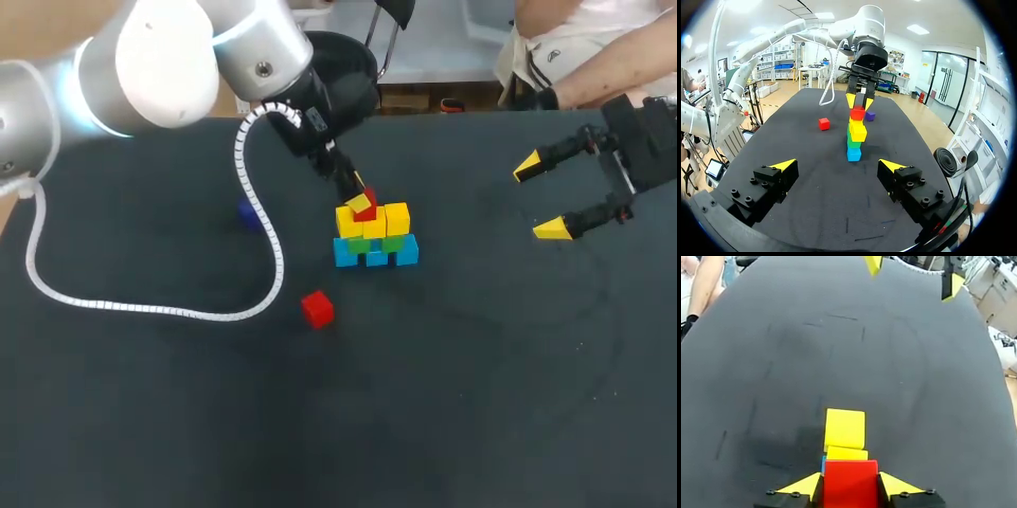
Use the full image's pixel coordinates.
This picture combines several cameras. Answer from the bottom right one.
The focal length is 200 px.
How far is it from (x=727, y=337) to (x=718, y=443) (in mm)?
187

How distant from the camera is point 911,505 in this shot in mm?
66

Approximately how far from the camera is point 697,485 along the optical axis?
0.548ft

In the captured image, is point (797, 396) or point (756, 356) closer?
point (797, 396)

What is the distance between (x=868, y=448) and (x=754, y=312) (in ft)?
1.04

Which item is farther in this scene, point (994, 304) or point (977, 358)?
point (994, 304)

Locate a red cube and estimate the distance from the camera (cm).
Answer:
(850,478), 9.8 cm

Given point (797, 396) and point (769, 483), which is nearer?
point (769, 483)

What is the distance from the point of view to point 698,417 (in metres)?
0.21

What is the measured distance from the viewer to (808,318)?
1.111 ft

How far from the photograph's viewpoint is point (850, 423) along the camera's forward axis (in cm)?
15.1

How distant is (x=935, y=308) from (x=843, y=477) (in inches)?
18.00

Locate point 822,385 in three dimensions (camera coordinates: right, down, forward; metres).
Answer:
(-0.037, 0.004, 0.270)

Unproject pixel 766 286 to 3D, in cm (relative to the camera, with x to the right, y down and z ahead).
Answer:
(-18.7, -22.4, 38.5)

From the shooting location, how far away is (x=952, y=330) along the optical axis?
394 millimetres

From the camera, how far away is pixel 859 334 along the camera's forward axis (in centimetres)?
33.3

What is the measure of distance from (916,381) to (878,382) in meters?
0.07

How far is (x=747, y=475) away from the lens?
0.627ft
